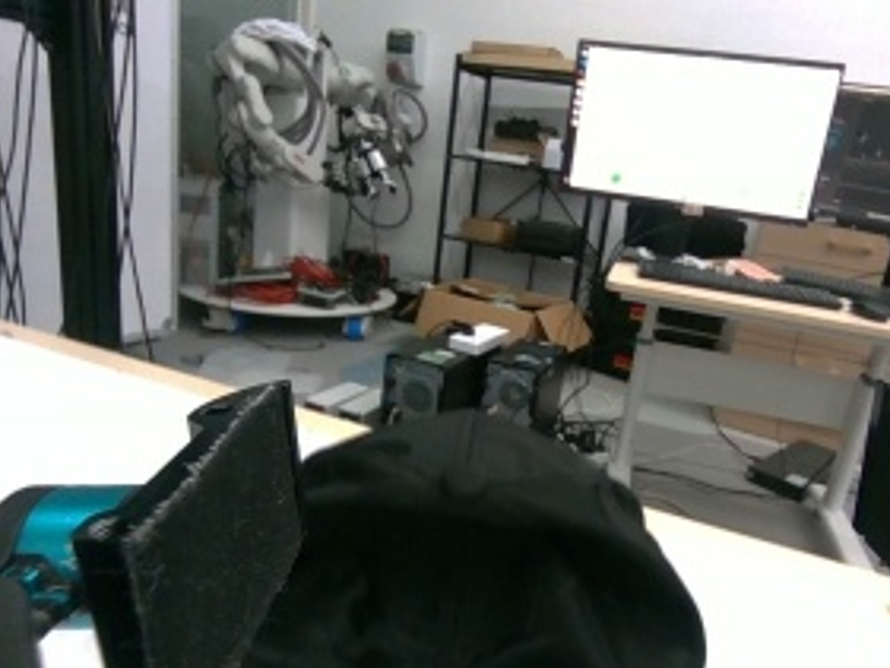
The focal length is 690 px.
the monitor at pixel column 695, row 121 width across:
0.37 metres
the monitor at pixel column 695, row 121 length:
0.60 metres
